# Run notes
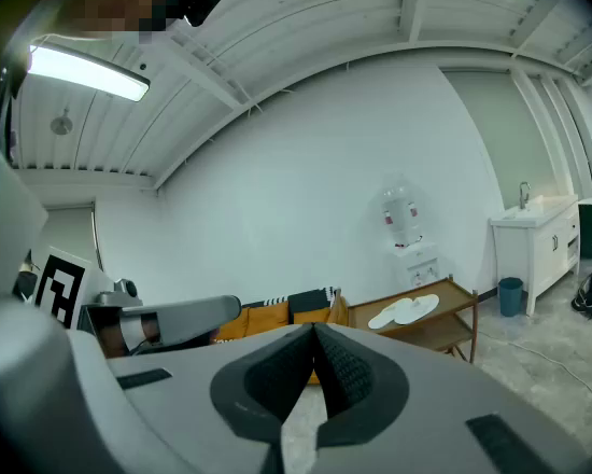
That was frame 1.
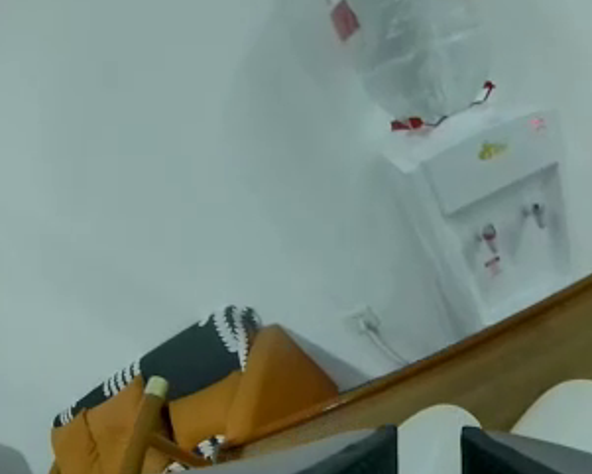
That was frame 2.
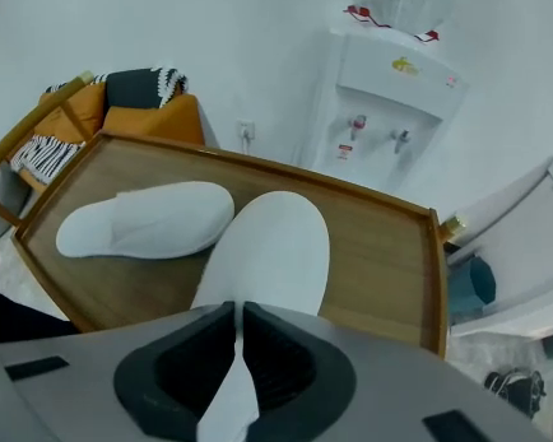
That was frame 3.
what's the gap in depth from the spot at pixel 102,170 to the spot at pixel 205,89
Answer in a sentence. The additional distance from the camera to the spot at pixel 205,89, beyond the spot at pixel 102,170, is 43.6 centimeters.
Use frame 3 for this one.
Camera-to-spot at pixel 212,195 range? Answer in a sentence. The camera sees the spot at pixel 212,195 at a depth of 22.7 centimeters.
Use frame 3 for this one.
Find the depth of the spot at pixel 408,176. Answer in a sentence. The estimated depth of the spot at pixel 408,176 from the camera is 47.0 centimeters.
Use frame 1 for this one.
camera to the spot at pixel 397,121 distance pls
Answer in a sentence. The picture puts the spot at pixel 397,121 at a depth of 115.5 centimeters.
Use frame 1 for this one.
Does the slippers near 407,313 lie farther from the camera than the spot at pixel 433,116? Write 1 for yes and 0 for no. 0
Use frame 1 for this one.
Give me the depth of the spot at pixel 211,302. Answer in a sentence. The spot at pixel 211,302 is at a depth of 13.5 centimeters.
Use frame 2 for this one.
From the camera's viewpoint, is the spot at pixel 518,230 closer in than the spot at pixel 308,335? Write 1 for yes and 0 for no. 1
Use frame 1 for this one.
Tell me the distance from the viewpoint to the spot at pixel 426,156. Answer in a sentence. The spot at pixel 426,156 is at a depth of 109.8 centimeters.
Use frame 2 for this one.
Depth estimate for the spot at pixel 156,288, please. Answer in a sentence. Looking through the camera, the spot at pixel 156,288 is about 98.8 centimeters away.
